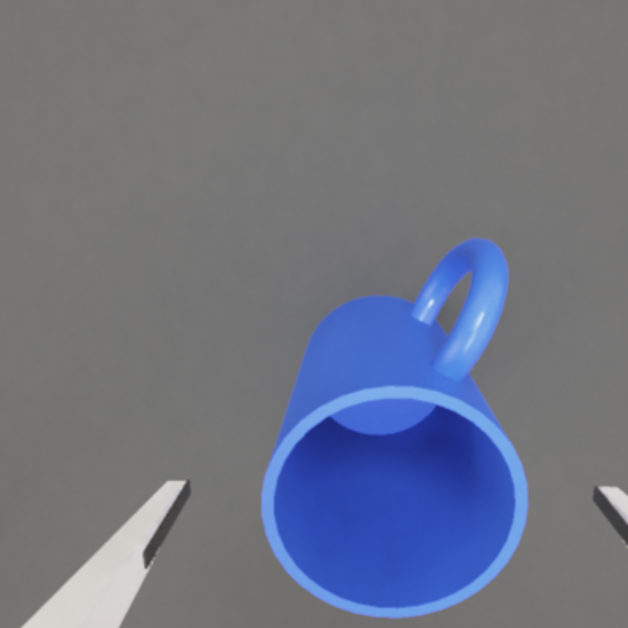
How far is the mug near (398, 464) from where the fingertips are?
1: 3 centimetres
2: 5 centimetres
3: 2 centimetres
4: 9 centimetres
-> 4
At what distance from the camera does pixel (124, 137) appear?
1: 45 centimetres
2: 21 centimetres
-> 2
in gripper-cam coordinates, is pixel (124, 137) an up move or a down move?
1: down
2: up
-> 2
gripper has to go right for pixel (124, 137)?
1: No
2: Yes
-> 1
